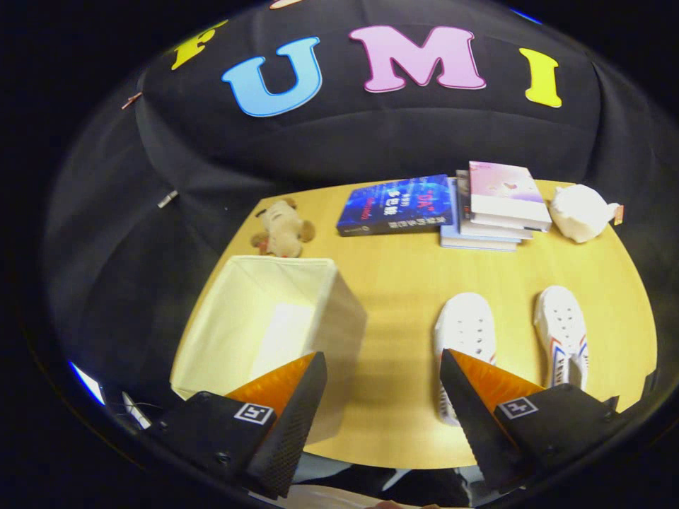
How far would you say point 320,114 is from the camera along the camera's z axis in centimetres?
59.7

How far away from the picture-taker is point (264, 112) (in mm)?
605

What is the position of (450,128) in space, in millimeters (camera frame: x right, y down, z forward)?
(308, -444, 540)

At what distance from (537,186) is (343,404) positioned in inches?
31.67

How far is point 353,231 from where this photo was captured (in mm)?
546

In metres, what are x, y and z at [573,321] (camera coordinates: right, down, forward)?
(0.352, 0.118, 0.204)

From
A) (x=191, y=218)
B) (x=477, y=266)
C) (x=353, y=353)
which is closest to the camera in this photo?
(x=353, y=353)

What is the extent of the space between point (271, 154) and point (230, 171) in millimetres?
236

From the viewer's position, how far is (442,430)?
0.715 feet

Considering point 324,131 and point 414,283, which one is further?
point 324,131

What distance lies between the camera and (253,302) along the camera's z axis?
1.335 feet

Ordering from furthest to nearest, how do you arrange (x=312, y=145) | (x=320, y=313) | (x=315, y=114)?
(x=312, y=145) > (x=315, y=114) > (x=320, y=313)

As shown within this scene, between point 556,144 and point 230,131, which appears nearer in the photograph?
point 556,144

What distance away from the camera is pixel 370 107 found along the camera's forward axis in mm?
549

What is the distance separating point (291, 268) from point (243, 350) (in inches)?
8.44

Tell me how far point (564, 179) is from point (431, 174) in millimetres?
554

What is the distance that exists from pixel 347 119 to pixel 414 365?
0.738 m

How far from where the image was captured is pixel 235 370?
1.108ft

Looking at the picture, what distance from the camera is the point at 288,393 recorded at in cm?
9.1

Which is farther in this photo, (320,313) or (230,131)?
(230,131)

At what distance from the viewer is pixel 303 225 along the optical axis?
23.77 inches

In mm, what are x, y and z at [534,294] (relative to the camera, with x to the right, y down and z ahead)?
(347, 82, 305)

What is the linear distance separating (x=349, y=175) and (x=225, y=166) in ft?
1.756
